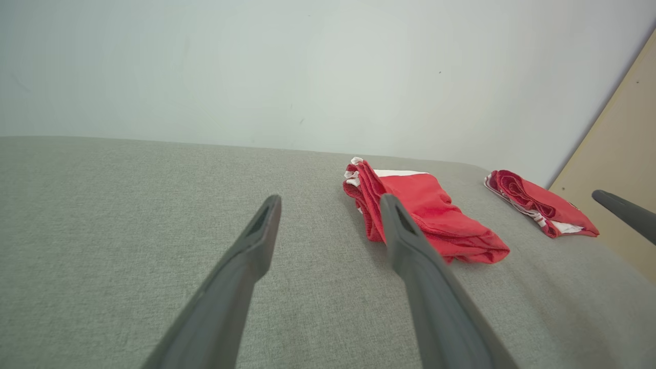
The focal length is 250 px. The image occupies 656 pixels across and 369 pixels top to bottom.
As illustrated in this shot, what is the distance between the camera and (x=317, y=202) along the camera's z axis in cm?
31.0

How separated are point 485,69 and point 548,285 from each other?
671mm

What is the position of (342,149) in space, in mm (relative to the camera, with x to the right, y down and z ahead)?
(46, -79, 735)

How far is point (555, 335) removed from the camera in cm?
22.7

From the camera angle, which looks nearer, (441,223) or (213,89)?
(441,223)

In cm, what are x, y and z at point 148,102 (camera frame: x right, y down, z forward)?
(-39.1, -16.3, 53.9)

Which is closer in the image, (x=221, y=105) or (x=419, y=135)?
(x=221, y=105)

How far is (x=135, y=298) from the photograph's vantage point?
17.0cm

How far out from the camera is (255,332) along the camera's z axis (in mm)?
172

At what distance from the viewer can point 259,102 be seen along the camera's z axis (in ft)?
1.993

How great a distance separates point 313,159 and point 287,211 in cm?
16.9

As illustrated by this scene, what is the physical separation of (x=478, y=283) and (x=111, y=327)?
321 millimetres

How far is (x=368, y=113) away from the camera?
70.5cm

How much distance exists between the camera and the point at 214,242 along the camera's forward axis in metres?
0.225

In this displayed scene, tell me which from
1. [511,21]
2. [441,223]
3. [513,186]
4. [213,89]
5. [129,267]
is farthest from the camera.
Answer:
[511,21]

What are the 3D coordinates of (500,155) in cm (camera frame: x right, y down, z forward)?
(65.9, -7.8, 93.1)

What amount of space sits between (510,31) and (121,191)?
97.2cm

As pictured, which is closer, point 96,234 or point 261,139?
point 96,234

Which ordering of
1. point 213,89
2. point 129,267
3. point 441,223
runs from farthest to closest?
1. point 213,89
2. point 441,223
3. point 129,267

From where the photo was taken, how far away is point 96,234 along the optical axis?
8.04 inches

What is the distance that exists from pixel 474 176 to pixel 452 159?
1.097 ft

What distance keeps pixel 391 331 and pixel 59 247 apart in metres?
0.273

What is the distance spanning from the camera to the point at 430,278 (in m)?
0.068
